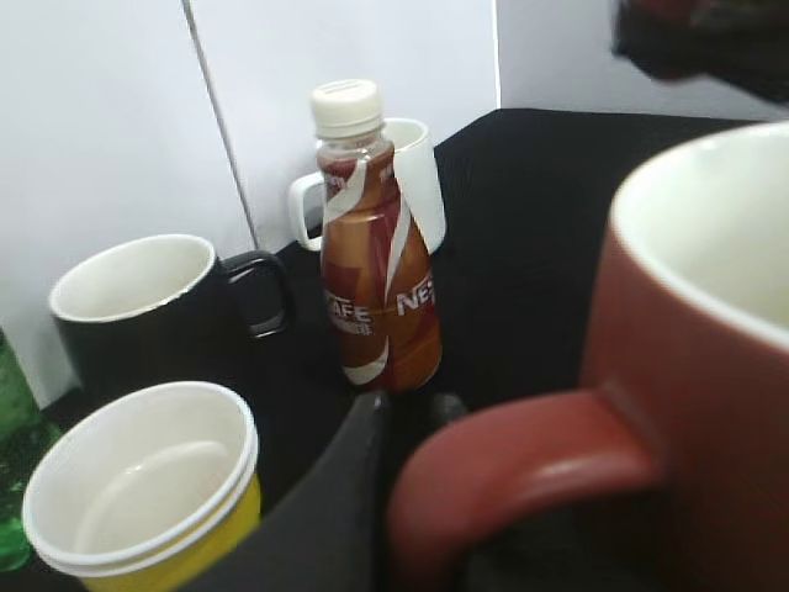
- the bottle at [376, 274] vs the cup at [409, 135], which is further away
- The cup
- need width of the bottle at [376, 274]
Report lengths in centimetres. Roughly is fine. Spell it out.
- Five centimetres
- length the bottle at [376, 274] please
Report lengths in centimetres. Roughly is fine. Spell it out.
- Sixteen centimetres
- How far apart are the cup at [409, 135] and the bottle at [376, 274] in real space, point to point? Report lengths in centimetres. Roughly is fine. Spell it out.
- Twenty centimetres
